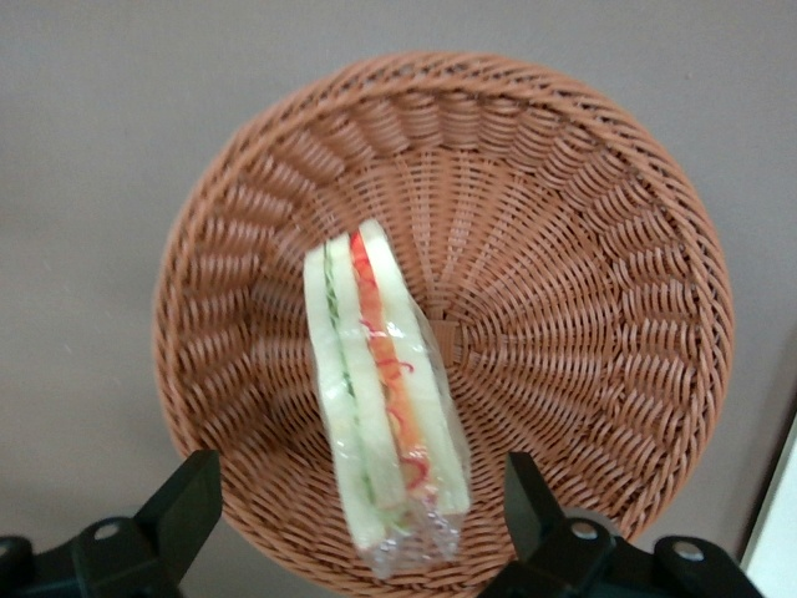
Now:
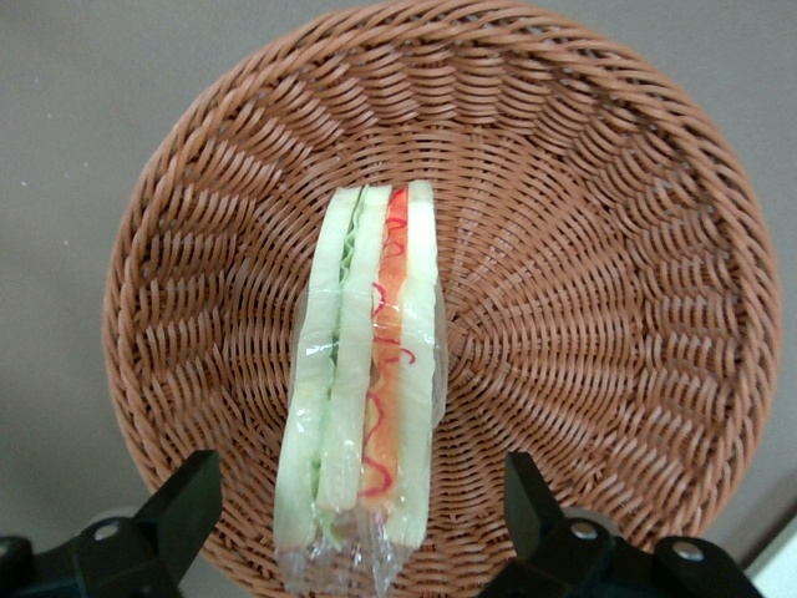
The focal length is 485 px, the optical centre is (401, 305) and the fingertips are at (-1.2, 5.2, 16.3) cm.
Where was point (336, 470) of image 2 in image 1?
[382, 477]
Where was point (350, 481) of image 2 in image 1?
[395, 482]
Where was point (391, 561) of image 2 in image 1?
[448, 528]
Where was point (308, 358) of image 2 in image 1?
[331, 400]
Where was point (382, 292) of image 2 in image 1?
[369, 325]
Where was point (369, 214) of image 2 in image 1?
[338, 265]
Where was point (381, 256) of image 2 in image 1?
[359, 295]
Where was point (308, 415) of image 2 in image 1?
[346, 443]
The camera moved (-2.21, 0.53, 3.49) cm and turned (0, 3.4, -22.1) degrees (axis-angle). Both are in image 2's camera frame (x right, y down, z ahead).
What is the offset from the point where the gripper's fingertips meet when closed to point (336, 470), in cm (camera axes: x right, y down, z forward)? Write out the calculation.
Match in image 1: (382, 477)
Lens distortion: small
Without the rotation = (382, 477) rotated by (0, -3.4, 22.1) degrees = (290, 453)
Parallax in x = 290 − 336 = -46 px
Pixels from centre = 290 − 401 = -111 px
Depth = (focal length × move right − pixels from centre × move ahead) / parallax = (485 × (-2.21) − (-111) × 3.49) / (-46) = (-1071.85 − (-387.39)) / (-46) = -684.46 / (-46) = 14.9 cm
Right of the camera = (x − centre x) × depth / focal length = (336 − 401) × 14.9 / 485 = -2.0 cm
Down from the camera = (y − centre y) × depth / focal length = (470 − 305) × 14.9 / 485 = 5.1 cm
From the fingertips = (right, down, depth) − fingertips = (-2.0, 5.1, 14.9) − (-1.2, 5.2, 16.3) = (-0.8, -0.1, -1.4) cm
Between the fingers? yes
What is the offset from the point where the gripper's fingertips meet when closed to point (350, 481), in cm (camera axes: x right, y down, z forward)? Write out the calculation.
Match in image 1: (395, 482)
Lens distortion: small
Without the rotation = (395, 482) rotated by (0, -3.4, 22.1) degrees = (300, 462)
Parallax in x = 300 − 350 = -50 px
Pixels from centre = 300 − 401 = -101 px
Depth = (focal length × move right − pixels from centre × move ahead) / parallax = (485 × (-2.21) − (-101) × 3.49) / (-50) = (-1071.85 − (-352.49)) / (-50) = -719.36 / (-50) = 14.4 cm
Right of the camera = (x − centre x) × depth / focal length = (350 − 401) × 14.4 / 485 = -1.5 cm
Down from the camera = (y − centre y) × depth / focal length = (481 − 305) × 14.4 / 485 = 5.2 cm
From the fingertips = (right, down, depth) − fingertips = (-1.5, 5.2, 14.4) − (-1.2, 5.2, 16.3) = (-0.3, 0.0, -1.9) cm
Between the fingers? yes
